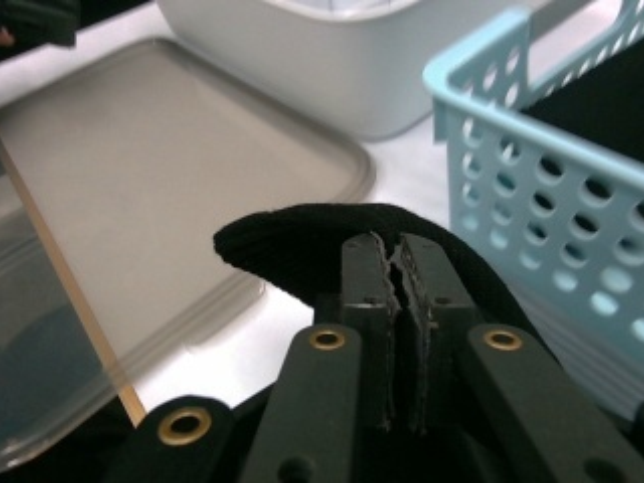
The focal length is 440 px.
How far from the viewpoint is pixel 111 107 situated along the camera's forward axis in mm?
352

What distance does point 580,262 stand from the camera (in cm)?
14.3

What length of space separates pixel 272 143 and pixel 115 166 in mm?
108

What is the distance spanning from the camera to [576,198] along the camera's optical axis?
12.7 centimetres

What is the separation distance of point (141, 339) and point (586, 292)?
0.610 feet

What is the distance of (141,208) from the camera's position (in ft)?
0.870

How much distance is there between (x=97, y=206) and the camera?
27.5 cm

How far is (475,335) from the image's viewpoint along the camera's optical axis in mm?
71

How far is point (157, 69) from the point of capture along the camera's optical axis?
0.382 metres

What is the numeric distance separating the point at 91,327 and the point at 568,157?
213 millimetres

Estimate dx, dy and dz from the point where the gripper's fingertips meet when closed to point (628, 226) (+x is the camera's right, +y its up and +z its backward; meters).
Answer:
(0.071, 0.011, -0.007)

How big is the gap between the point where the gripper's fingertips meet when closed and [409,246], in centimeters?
1.1

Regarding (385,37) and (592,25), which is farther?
(592,25)

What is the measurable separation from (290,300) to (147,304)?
7.2 centimetres

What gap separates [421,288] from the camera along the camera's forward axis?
8.3 centimetres

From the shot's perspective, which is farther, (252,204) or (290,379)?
(252,204)

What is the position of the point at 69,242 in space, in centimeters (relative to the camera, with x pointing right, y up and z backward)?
(-14.4, -0.1, -25.8)

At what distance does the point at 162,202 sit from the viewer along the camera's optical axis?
26.5 cm

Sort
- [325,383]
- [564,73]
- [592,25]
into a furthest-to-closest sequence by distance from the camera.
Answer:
[592,25]
[564,73]
[325,383]

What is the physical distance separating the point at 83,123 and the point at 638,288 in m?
0.369

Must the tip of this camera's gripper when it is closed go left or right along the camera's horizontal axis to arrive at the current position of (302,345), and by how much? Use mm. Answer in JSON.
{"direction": "left", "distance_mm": 19}

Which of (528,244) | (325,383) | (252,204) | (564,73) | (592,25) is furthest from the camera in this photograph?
(592,25)

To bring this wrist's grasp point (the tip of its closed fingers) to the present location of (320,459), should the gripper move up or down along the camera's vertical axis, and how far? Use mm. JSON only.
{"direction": "down", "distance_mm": 17}

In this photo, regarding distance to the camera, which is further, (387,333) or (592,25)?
(592,25)

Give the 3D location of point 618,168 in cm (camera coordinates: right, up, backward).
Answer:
(7.7, 1.9, -10.8)

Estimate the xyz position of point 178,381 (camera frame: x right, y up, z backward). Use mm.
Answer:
(-60, -59, -187)

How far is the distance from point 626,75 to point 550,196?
85 millimetres
